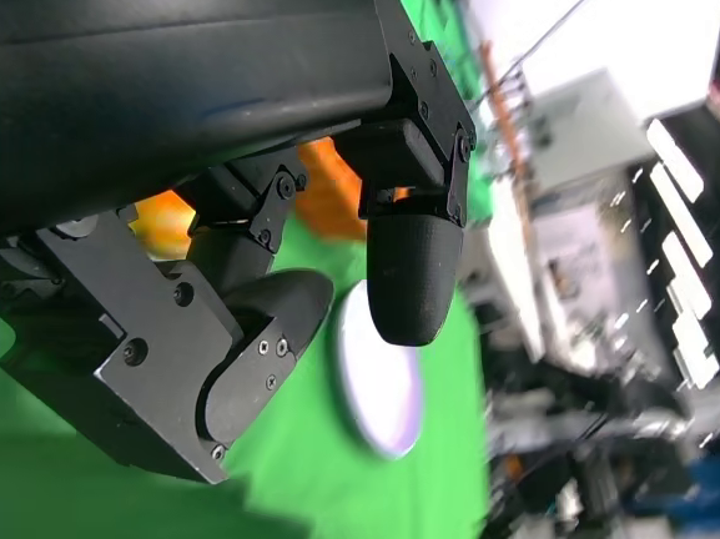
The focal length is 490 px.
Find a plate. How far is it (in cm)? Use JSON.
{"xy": [384, 377], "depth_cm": 57.7}
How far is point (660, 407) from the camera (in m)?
1.855
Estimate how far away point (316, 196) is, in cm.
46.4
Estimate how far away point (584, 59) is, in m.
1.943
